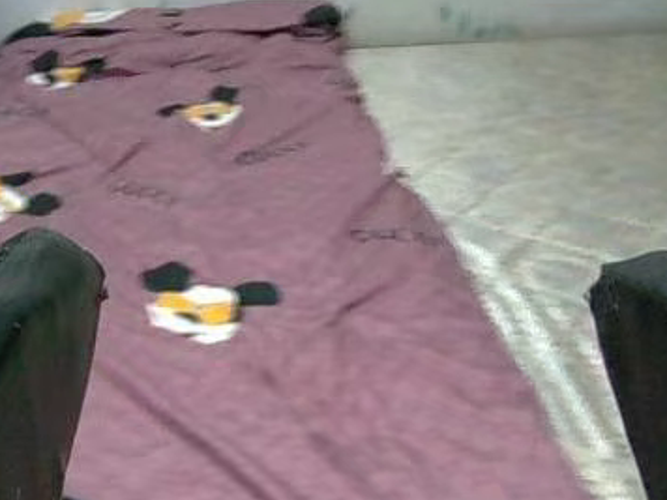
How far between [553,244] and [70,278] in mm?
819

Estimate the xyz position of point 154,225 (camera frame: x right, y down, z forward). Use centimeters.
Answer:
(-20.1, -2.7, 85.1)

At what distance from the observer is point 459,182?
98.4 centimetres

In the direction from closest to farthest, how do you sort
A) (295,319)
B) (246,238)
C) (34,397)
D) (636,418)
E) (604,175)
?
(34,397) < (636,418) < (295,319) < (246,238) < (604,175)

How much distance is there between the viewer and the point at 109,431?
1.934ft

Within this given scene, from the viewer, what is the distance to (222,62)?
4.051ft

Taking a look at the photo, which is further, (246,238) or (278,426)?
(246,238)

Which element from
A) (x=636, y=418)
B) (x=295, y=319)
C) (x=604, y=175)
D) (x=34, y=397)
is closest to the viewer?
(x=34, y=397)

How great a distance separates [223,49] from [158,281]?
24.45 inches

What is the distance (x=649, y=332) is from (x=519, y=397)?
535 millimetres

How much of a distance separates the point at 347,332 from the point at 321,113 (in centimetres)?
47.9

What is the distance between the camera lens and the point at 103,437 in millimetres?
584

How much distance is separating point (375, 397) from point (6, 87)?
33.68 inches

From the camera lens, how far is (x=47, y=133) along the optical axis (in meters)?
1.031

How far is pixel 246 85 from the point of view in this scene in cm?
117.0

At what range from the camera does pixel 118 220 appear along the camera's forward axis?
33.76 inches

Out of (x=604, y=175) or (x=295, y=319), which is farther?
(x=604, y=175)

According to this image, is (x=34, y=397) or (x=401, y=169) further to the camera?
(x=401, y=169)

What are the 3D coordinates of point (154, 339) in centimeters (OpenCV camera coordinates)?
(-16.1, 8.0, 68.1)

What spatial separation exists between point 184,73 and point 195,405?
28.71 inches

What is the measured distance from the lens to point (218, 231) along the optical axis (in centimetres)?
83.9

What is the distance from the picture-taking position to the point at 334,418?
606 millimetres

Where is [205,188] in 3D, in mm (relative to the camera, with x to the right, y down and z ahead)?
(-156, -75, 919)
